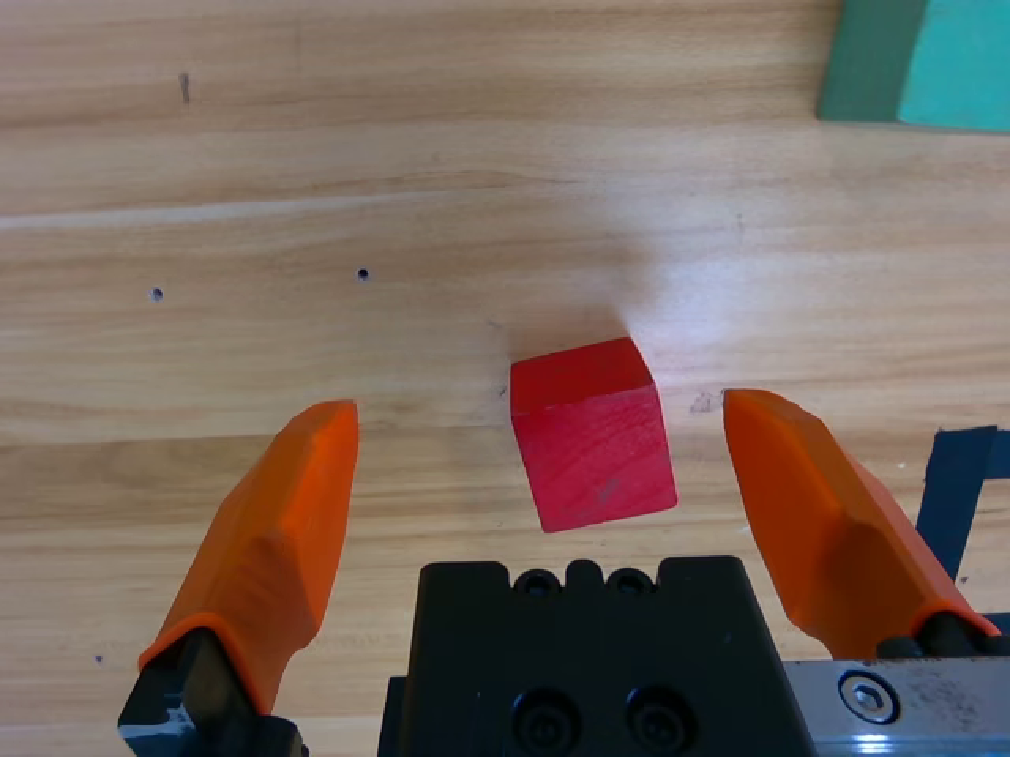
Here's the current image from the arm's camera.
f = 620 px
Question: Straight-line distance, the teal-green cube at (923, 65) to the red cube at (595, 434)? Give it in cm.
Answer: 11.1

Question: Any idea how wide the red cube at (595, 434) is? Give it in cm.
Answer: 3.9

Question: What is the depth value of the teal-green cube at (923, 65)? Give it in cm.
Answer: 13.2

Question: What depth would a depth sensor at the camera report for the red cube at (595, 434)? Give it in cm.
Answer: 16.7

